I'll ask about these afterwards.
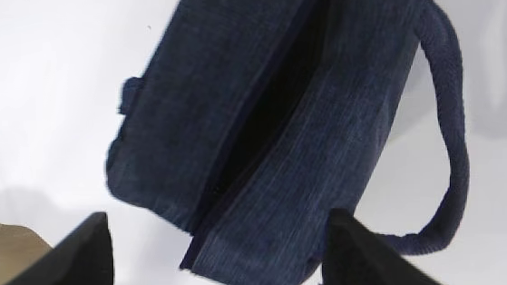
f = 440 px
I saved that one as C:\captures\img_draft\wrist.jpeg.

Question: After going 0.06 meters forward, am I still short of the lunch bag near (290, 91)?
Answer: Yes.

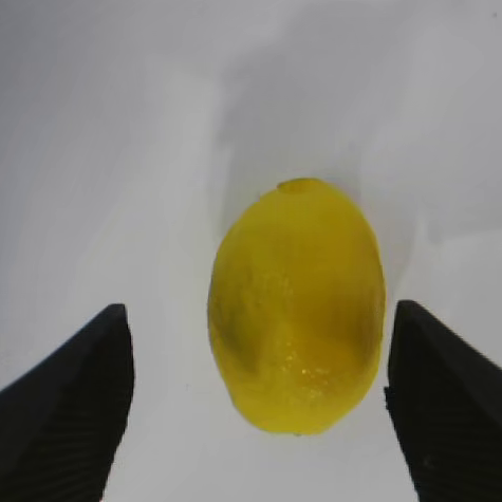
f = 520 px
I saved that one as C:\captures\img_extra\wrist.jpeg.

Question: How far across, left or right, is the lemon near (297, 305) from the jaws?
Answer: I'd say 0.009 meters right.

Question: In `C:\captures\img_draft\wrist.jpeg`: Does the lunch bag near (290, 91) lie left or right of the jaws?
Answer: The answer is right.

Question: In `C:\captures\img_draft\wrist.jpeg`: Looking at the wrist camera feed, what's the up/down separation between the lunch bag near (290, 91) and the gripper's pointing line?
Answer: 0.014 meters up in the tool frame.

